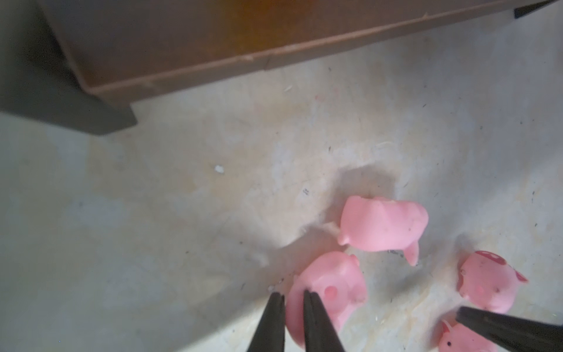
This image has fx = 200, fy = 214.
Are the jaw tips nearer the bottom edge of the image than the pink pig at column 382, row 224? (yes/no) yes
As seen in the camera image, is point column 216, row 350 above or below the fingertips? below
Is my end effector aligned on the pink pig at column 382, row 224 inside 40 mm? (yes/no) no
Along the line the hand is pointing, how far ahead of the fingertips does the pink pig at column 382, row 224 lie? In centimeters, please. 1.3 cm
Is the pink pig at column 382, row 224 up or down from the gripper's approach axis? up
